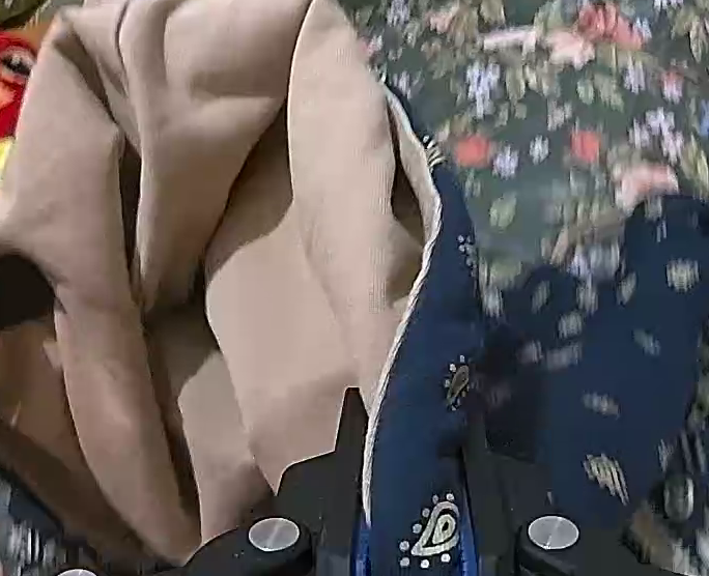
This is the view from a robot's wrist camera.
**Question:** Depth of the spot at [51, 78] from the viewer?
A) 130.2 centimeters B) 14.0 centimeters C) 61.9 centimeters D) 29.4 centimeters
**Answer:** B) 14.0 centimeters

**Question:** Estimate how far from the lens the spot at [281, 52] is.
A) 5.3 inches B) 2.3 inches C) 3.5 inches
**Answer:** A) 5.3 inches

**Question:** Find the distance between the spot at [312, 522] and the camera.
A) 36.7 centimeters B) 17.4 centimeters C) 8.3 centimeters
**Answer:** C) 8.3 centimeters

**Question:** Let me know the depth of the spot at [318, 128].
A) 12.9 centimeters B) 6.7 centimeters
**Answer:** A) 12.9 centimeters

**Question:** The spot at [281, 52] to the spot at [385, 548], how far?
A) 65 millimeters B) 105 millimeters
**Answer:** B) 105 millimeters

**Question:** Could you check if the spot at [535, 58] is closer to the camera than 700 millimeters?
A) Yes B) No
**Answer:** A) Yes

